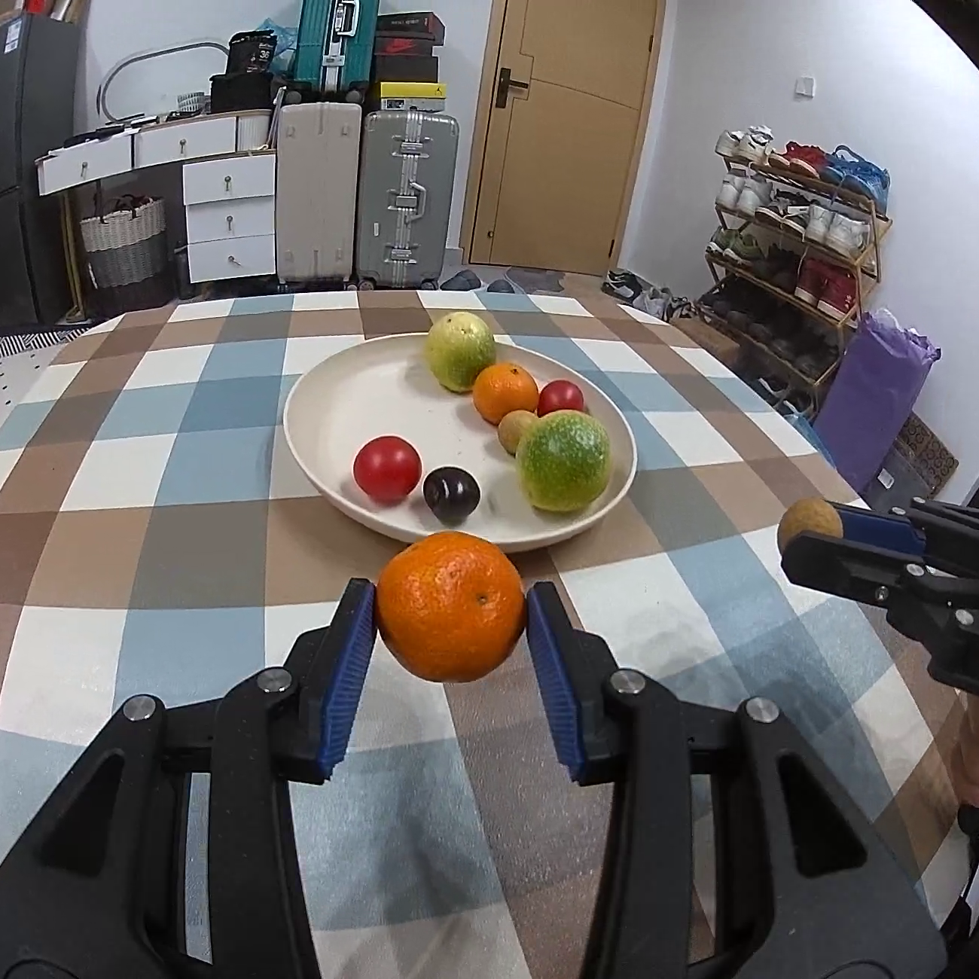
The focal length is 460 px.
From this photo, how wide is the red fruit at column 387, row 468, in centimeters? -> 3.1 cm
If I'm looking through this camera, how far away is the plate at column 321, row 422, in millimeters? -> 262 mm
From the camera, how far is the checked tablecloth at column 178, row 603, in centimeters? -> 16.8 cm
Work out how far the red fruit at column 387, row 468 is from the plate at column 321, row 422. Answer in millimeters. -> 73 mm
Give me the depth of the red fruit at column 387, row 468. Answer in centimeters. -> 21.1 cm
